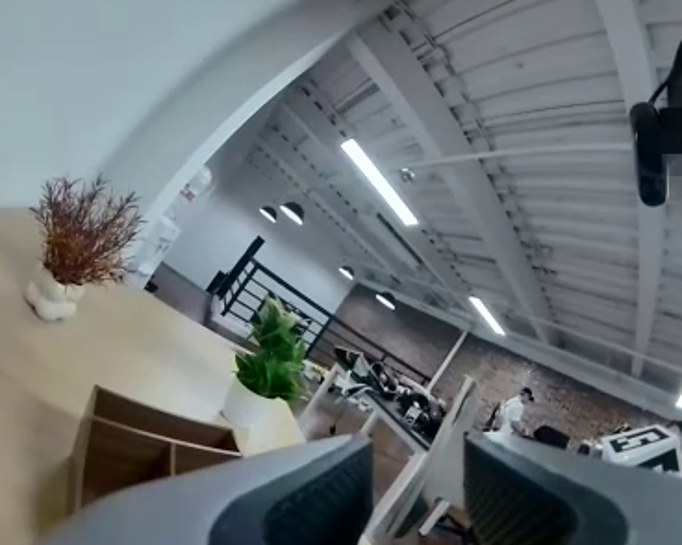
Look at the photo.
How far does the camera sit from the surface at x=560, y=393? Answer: 3.117 meters
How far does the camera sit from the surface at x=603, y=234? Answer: 1.803 meters
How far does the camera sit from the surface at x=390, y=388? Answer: 1.933 meters
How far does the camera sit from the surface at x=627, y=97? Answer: 0.797 meters
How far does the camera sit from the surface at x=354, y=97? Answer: 2.837 meters
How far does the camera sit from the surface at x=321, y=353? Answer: 4.177 meters
